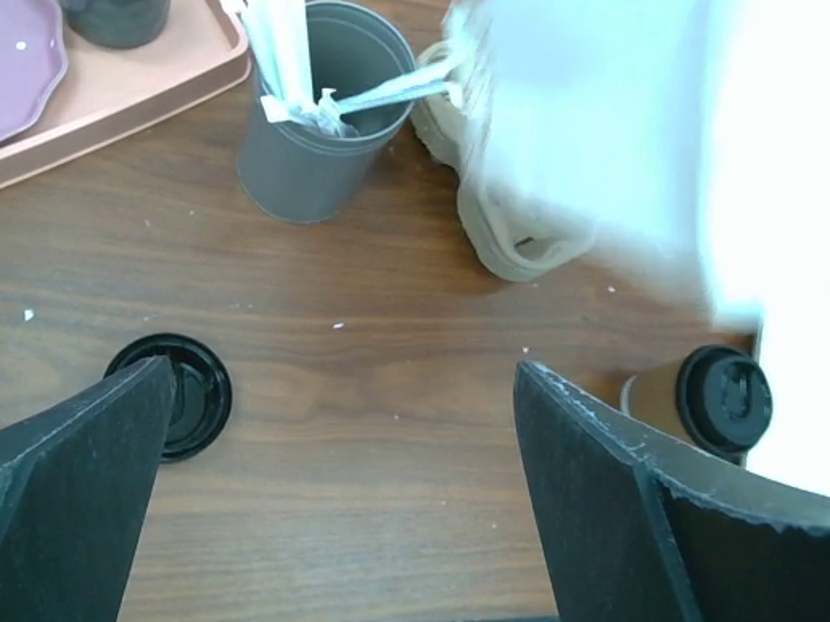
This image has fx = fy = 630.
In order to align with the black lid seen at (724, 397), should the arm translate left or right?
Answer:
right
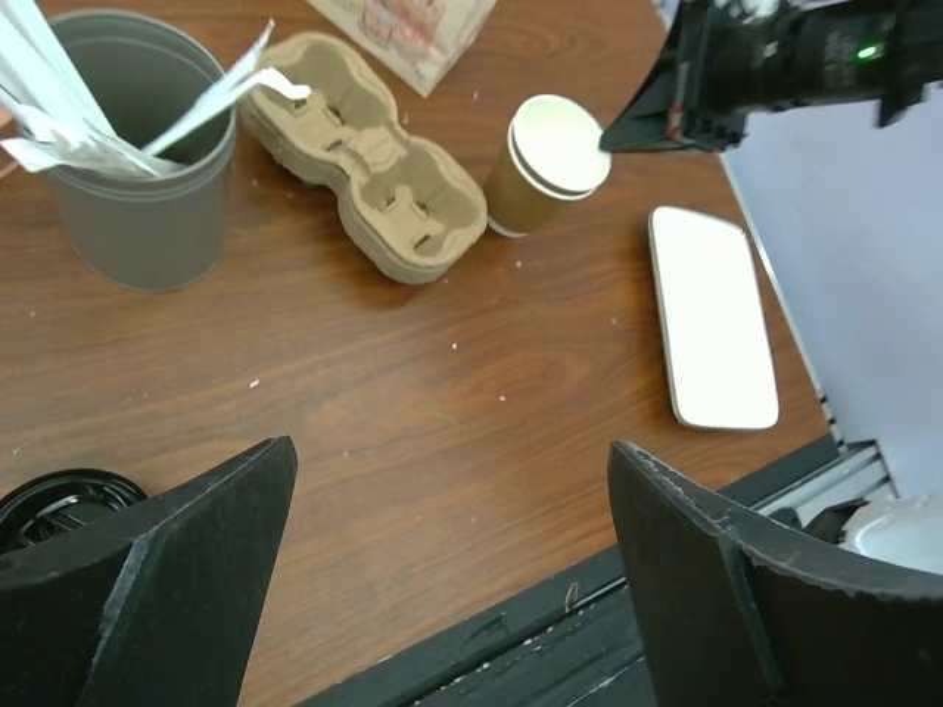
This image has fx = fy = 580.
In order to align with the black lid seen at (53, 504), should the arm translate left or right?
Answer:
left
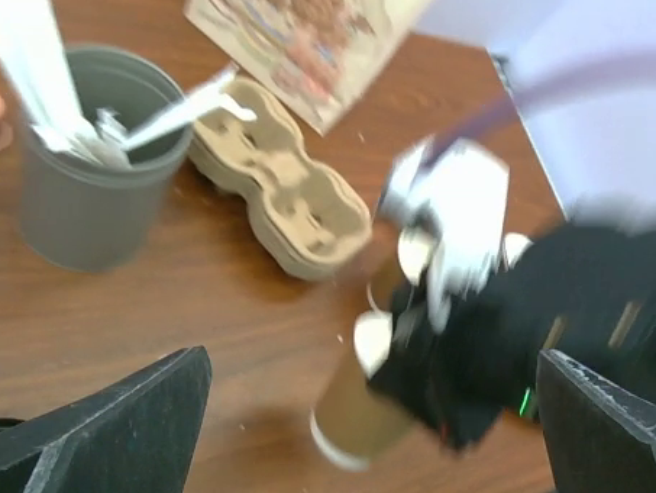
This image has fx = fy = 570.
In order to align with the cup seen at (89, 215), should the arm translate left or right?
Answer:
left
